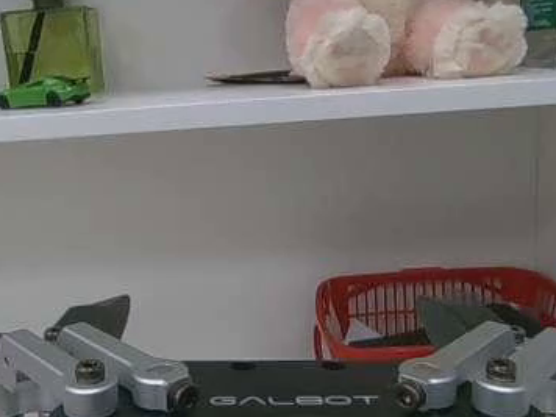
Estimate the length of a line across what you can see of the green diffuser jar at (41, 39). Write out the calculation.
Physical size ≈ 9.7 cm
Edge pixels: (4, 43), (99, 35)
Apparent size = √((99 − 4)² + (43 − 35)²) = 95 px
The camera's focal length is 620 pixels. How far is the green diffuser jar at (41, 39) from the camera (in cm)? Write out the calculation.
Distance from the camera = focal length × physical size / apparent size = 620 × 9.7 / 95 = 63.3 cm
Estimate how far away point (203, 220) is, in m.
0.700
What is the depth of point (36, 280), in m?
0.723
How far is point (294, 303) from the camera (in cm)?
71.5
